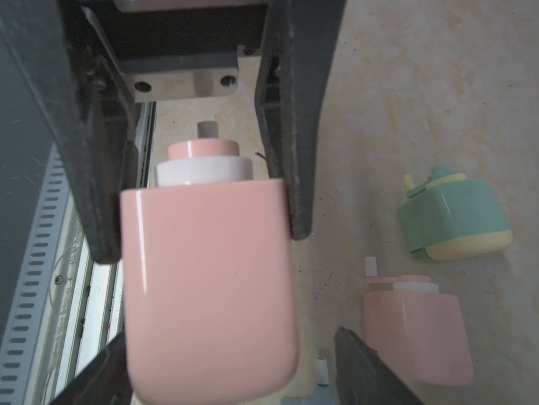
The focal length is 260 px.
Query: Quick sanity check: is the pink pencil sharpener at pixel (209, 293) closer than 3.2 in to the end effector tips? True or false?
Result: true
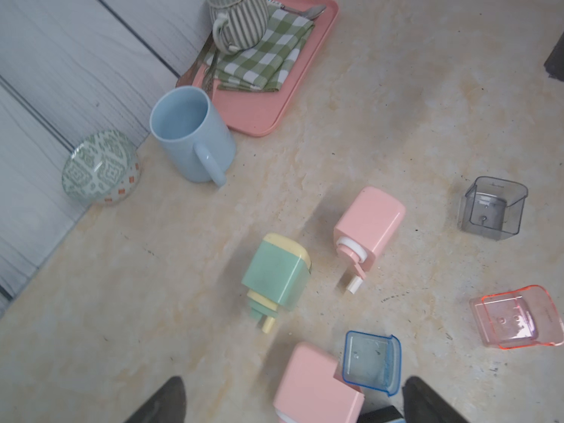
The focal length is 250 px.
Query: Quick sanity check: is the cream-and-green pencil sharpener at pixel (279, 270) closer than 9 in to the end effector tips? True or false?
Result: true
